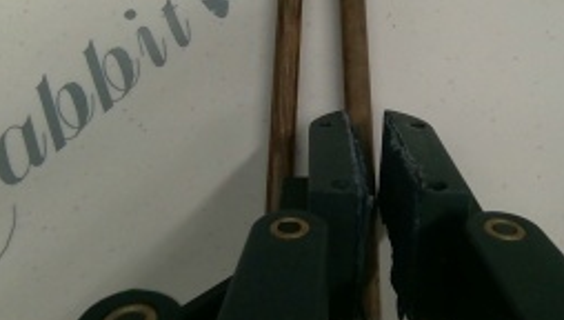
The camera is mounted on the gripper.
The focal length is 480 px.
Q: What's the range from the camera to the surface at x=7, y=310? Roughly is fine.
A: 0.11 metres
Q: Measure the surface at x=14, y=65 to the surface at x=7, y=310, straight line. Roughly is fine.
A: 0.06 metres
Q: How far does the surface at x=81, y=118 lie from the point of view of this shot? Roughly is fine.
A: 0.12 metres
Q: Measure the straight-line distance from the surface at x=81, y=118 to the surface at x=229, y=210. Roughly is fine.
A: 0.04 metres
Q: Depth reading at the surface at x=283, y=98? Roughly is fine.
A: 0.12 metres
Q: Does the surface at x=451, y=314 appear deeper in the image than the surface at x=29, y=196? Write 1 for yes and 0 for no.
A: 0
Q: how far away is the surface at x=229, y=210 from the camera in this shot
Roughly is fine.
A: 0.11 metres
